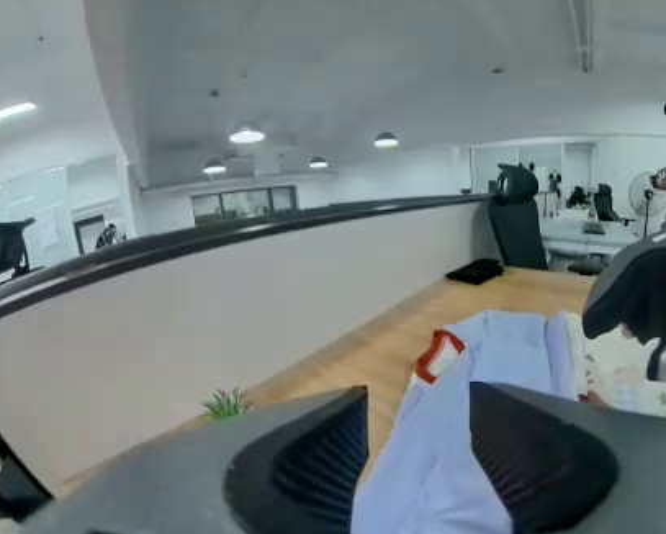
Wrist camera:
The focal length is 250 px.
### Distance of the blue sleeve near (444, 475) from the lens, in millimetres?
180mm

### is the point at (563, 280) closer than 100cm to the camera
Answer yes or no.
yes

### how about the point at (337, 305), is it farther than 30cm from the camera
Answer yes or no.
yes

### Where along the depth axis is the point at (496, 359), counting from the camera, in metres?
0.313m

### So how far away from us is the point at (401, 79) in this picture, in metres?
4.067m

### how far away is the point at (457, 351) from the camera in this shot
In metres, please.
0.371m

